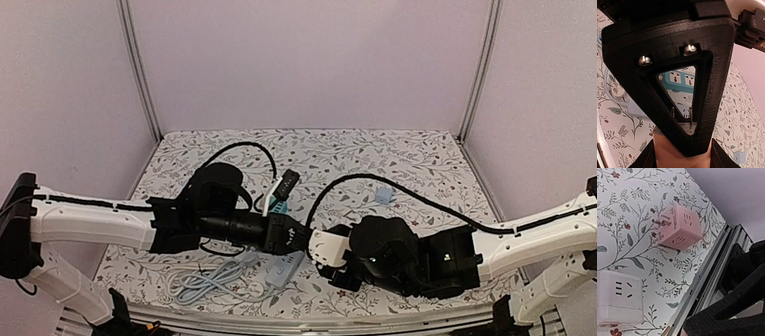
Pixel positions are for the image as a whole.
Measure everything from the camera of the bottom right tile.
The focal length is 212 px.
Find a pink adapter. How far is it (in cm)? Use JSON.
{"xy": [676, 226], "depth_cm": 35.7}
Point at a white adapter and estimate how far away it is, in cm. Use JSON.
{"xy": [616, 298], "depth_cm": 21.7}
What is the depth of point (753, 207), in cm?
65.8
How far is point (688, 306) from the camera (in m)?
0.380
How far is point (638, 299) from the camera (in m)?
0.238
